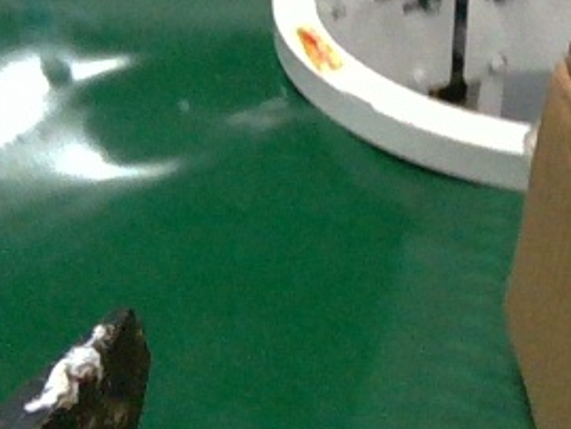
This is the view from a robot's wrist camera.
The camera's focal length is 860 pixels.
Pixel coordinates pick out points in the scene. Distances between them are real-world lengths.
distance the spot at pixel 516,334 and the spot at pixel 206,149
315 millimeters.
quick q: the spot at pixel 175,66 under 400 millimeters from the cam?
No.
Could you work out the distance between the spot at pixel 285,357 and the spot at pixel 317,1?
422 millimeters.
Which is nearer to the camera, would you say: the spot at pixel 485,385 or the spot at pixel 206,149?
The spot at pixel 485,385.
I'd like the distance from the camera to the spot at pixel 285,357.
502 millimeters.
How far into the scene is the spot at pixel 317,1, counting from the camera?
813 millimeters.
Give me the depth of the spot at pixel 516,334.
440 millimeters.
